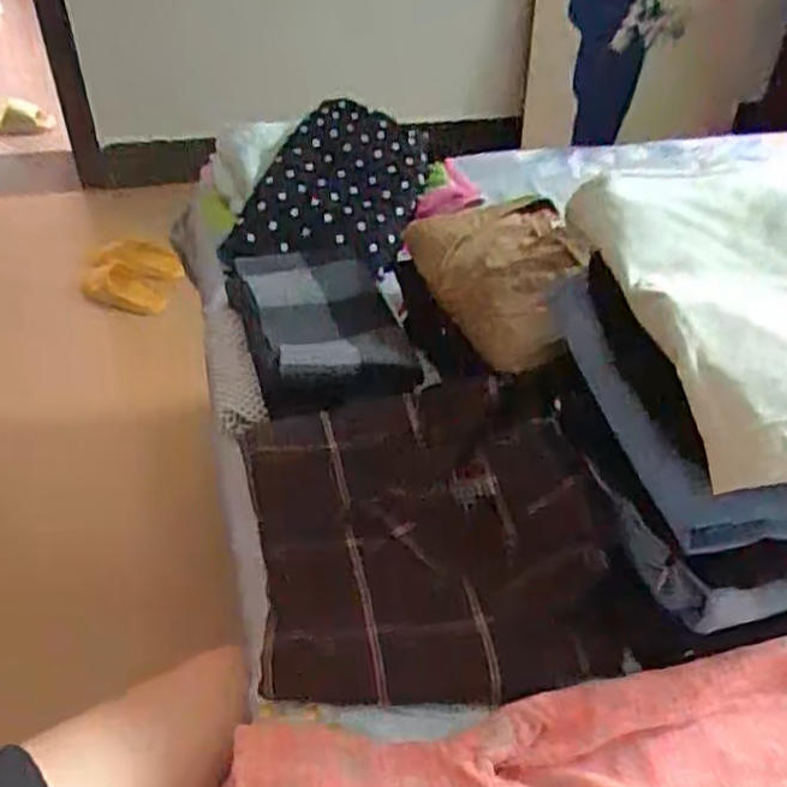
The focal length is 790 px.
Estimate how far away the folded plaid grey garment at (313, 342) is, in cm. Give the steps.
Endpoints: (257, 380), (417, 349)
Physical size ~ 16.2 cm
Size in pixels = sqrt((417 - 257)**2 + (380 - 349)**2) = 163 px
Distance = focal length * physical size / size in pixels = 790 * 16.2 / 163 = 78.5 cm
